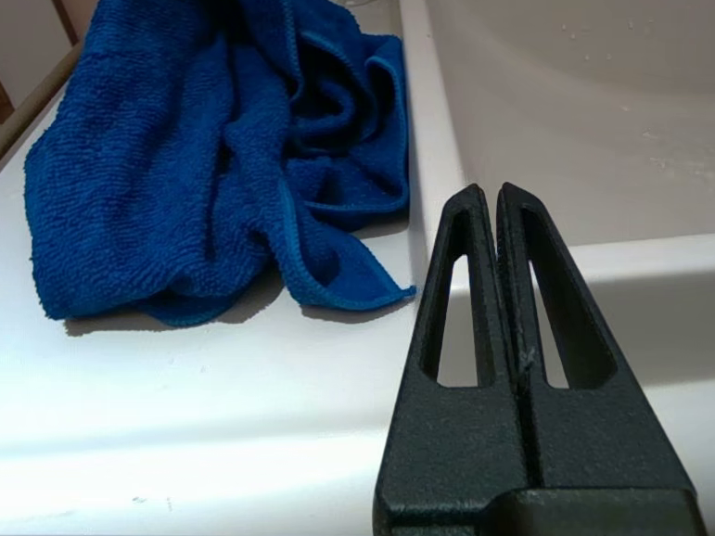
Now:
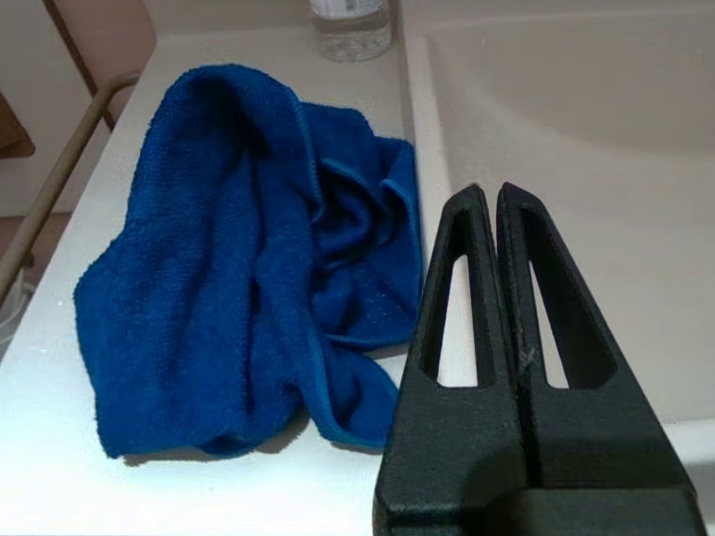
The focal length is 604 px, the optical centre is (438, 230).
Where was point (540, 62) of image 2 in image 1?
[534, 0]
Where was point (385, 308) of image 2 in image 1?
[368, 194]
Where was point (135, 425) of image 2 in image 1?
[76, 264]
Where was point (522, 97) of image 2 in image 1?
[516, 38]
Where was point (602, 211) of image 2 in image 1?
[601, 142]
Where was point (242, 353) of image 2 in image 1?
[204, 200]
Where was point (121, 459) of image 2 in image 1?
[62, 323]
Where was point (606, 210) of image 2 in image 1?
[605, 141]
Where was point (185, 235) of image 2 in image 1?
[148, 81]
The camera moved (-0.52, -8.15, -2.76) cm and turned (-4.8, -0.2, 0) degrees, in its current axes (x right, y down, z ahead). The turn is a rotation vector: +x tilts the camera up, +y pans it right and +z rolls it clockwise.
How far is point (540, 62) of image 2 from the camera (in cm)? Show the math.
Same point in image 1: (534, 0)
Lens distortion: small
Corrected for the turn = (534, 0) rotated by (4.8, 0.2, 0) degrees = (540, -60)
Parallax in y = -60 - 62 = -122 px
Pixels from centre = -60 - 230 = -290 px
Depth = (focal length * move down - pixels from centre * move ahead) / parallax = (604 * (-8.15) - (-290) * (-2.76)) / (-122) = (-4922.6 - 800.4) / (-122) = -5723 / (-122) = 46.9 cm
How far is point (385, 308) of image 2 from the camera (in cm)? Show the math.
Same point in image 1: (368, 194)
Lens distortion: small
Corrected for the turn = (368, 194) rotated by (4.8, 0.2, 0) degrees = (370, 143)
Parallax in y = 143 - 308 = -165 px
Pixels from centre = 143 - 230 = -87 px
Depth = (focal length * move down - pixels from centre * move ahead) / parallax = (604 * (-8.15) - (-87) * (-2.76)) / (-165) = (-4922.6 - 240.12) / (-165) = -5162.72 / (-165) = 31.3 cm
